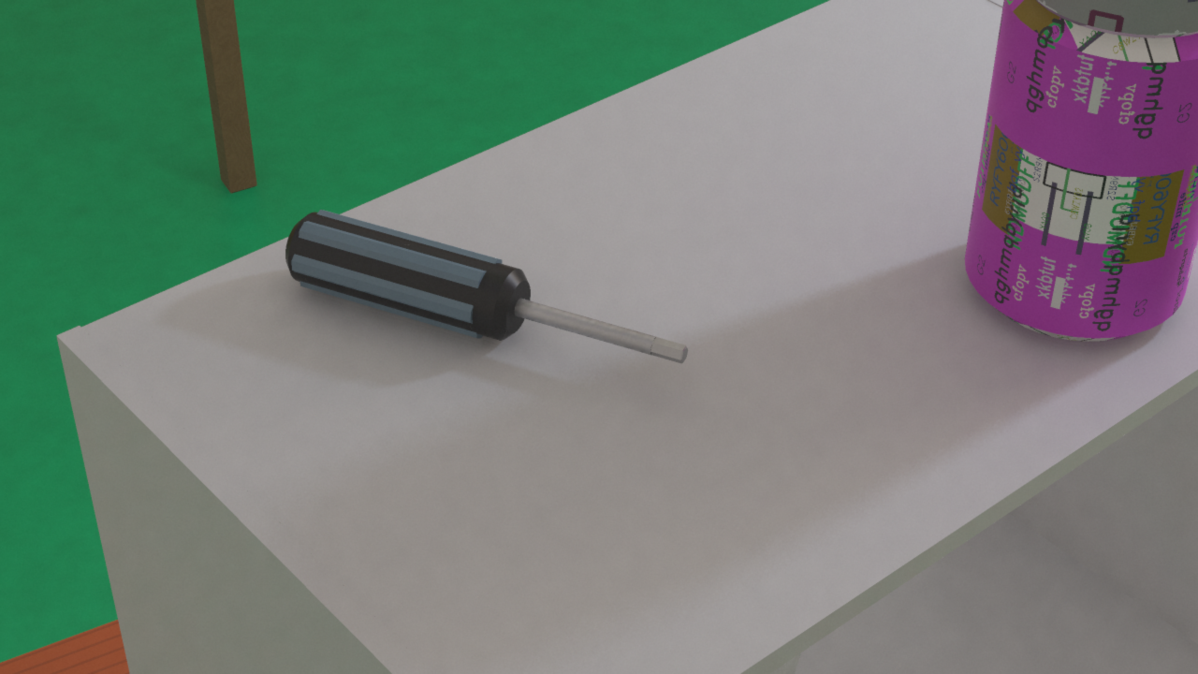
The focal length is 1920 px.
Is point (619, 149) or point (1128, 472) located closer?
point (619, 149)

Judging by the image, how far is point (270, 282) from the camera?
2.039 ft

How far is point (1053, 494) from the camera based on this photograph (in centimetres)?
86.1

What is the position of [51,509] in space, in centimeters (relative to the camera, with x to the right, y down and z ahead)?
(-70.9, 22.4, 249.4)

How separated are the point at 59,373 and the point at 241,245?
37.6cm

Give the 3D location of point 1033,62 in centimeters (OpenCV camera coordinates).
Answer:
(12.4, -7.8, 54.9)

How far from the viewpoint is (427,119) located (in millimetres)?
3243

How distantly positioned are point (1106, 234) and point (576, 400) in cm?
16.4

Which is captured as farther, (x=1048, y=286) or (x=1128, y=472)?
(x=1128, y=472)

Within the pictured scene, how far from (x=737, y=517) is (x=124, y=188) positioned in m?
2.677

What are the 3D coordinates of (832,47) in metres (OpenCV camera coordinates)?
(0.090, -0.112, 0.742)

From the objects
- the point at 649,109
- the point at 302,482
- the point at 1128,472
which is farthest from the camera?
the point at 1128,472

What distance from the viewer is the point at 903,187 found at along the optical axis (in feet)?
2.186

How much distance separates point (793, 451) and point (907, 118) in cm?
19.1

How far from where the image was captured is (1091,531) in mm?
851

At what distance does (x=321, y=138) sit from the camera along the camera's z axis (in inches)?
125.82

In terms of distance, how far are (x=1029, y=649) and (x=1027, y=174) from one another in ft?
1.047

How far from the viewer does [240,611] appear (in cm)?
56.7

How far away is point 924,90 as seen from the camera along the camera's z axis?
0.717m

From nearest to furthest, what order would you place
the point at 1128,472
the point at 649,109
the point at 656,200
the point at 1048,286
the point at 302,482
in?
the point at 302,482 < the point at 1048,286 < the point at 656,200 < the point at 649,109 < the point at 1128,472

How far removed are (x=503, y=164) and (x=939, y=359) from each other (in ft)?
0.577

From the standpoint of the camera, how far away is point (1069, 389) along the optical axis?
581 mm

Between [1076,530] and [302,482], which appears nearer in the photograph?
[302,482]
